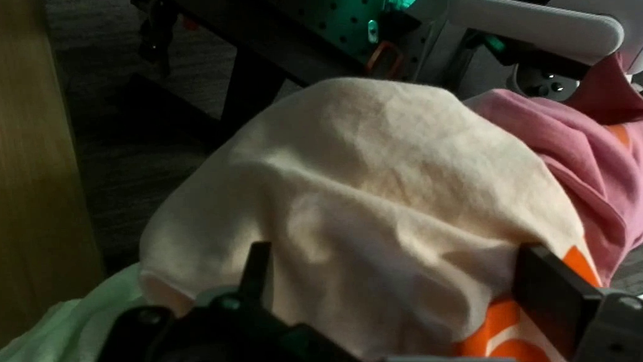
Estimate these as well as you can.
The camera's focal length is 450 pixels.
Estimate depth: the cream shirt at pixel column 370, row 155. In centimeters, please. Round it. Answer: about 17 cm
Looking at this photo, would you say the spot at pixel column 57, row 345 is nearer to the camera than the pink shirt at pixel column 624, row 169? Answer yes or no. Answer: yes
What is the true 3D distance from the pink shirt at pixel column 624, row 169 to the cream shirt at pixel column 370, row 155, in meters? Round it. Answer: about 0.17 m
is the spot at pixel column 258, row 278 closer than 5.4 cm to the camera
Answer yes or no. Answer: no
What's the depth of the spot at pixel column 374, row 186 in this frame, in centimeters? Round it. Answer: about 17 cm
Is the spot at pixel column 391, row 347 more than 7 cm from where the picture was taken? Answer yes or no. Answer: yes
